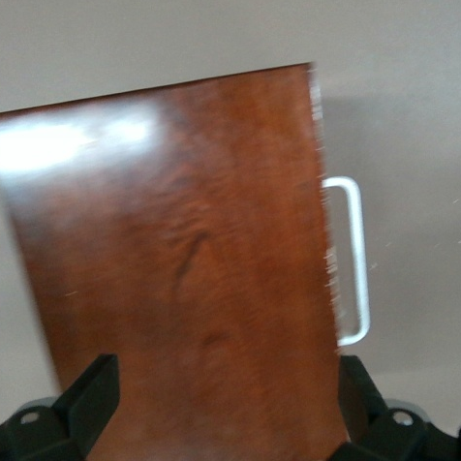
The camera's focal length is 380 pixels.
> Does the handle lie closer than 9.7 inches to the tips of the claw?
No.
